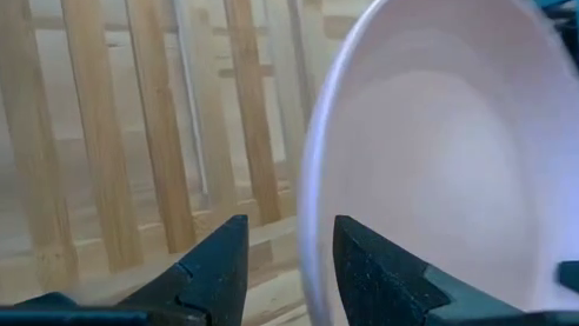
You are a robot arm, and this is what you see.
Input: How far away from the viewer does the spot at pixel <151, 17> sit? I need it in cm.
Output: ~17.6 centimetres
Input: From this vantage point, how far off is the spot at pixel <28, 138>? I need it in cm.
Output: ~14.3 centimetres
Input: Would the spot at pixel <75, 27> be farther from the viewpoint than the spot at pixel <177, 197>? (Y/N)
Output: N
